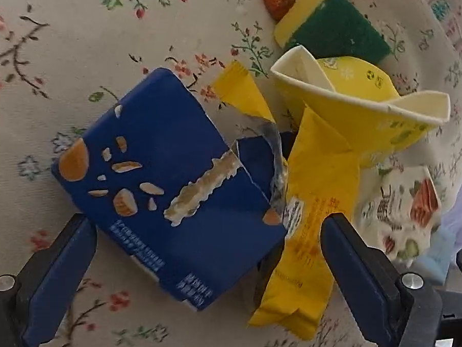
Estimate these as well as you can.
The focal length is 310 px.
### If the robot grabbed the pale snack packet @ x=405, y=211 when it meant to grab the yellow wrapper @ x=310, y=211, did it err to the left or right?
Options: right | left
right

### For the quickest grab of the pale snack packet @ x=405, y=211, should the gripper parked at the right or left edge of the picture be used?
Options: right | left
right

